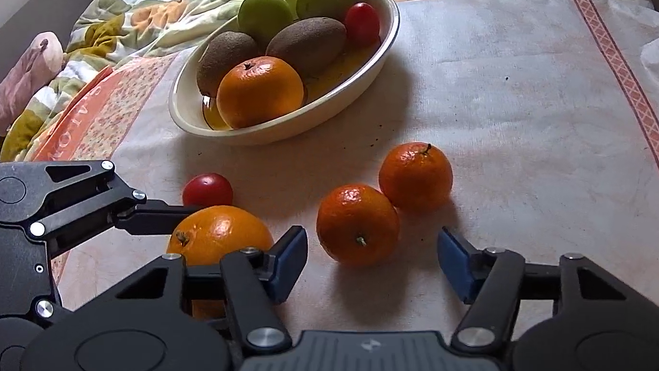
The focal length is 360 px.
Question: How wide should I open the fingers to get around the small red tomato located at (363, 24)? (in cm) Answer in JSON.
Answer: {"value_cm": 2.7}

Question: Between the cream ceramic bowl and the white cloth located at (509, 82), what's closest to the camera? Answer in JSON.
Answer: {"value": "white cloth"}

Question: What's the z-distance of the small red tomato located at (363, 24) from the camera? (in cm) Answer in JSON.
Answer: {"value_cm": 26.6}

